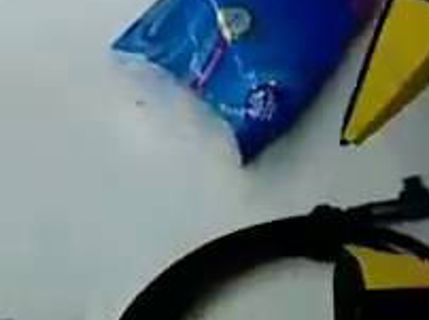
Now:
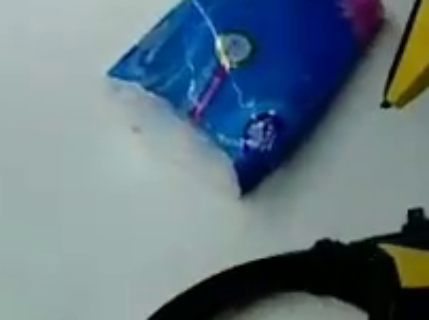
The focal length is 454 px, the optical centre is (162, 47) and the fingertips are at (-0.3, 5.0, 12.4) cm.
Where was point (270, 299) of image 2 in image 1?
[272, 264]
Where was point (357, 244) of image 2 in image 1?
[355, 210]
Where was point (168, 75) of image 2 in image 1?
[171, 47]
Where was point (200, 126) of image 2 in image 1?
[202, 96]
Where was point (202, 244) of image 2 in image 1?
[204, 211]
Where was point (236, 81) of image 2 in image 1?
[237, 53]
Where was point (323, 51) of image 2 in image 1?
[322, 25]
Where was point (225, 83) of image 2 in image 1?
[227, 55]
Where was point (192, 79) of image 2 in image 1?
[194, 51]
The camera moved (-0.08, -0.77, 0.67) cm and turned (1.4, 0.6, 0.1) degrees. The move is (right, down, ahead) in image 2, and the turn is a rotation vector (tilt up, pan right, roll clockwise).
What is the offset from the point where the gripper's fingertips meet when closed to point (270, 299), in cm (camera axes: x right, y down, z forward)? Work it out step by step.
Same point in image 1: (272, 264)
Lens distortion: too large to triangulate
Depth ≈ 14.8 cm
Right of the camera ≈ 4.1 cm
Down from the camera ≈ 9.5 cm
Offset = (right, down, depth) - fingertips = (4.1, 9.5, 14.8) - (-0.3, 5.0, 12.4) = (4.4, 4.5, 2.4) cm
Between the fingers? no
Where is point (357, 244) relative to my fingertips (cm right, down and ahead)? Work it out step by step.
Same point in image 1: (355, 210)
Lens distortion: too large to triangulate
Depth ≈ 14.2 cm
Right of the camera ≈ 7.1 cm
Down from the camera ≈ 7.2 cm
Offset = (right, down, depth) - fingertips = (7.1, 7.2, 14.2) - (-0.3, 5.0, 12.4) = (7.4, 2.2, 1.8) cm
Between the fingers? no
